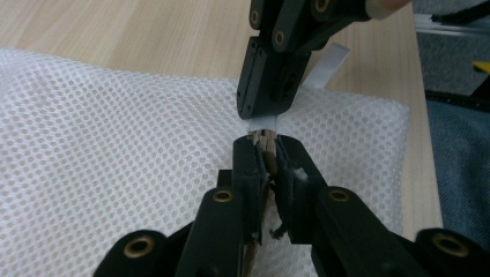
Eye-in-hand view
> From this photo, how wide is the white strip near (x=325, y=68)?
Maybe 1.0 cm.
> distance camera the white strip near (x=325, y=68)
13.6 cm, roughly.
